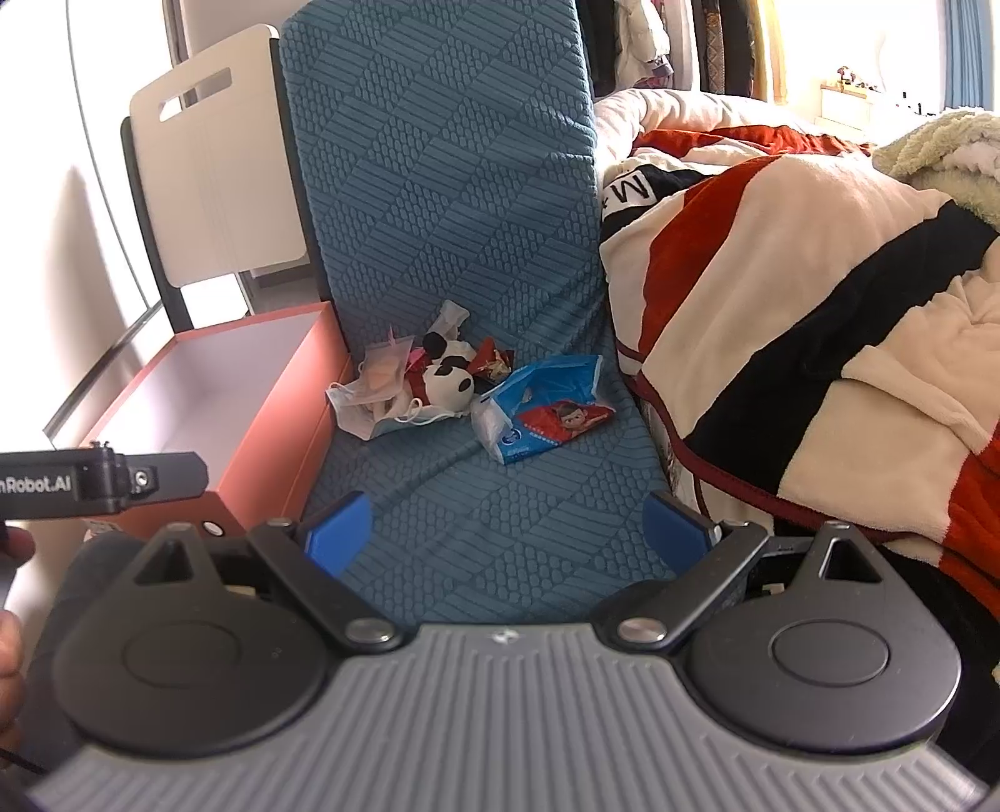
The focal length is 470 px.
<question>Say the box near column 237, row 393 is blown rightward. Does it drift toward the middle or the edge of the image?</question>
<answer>the middle</answer>
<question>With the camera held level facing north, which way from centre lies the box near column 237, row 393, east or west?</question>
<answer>west</answer>
